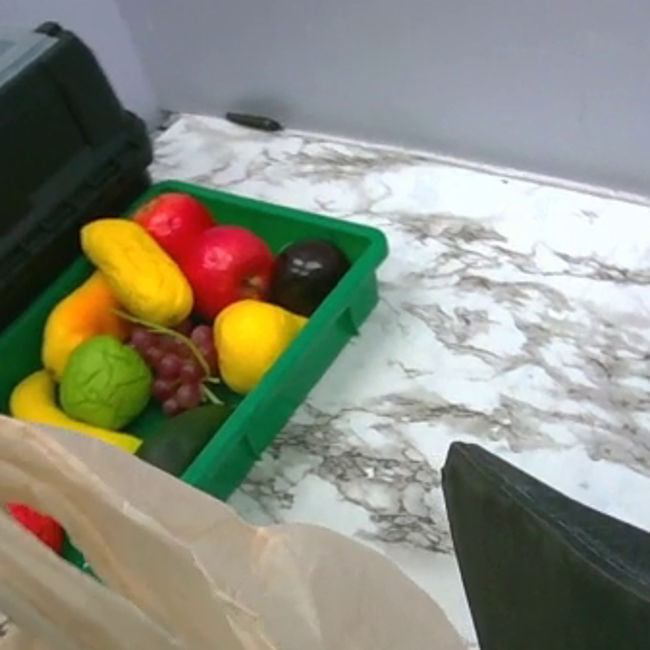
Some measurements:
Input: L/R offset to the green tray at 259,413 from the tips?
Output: right: 1.4 centimeters
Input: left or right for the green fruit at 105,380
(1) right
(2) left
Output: 2
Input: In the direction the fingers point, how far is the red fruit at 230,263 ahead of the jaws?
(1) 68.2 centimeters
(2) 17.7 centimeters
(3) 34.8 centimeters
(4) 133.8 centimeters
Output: 3
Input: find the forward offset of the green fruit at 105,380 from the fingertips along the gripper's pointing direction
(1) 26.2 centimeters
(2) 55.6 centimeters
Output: 1
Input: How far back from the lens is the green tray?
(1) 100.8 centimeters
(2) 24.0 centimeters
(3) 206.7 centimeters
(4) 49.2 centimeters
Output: 4
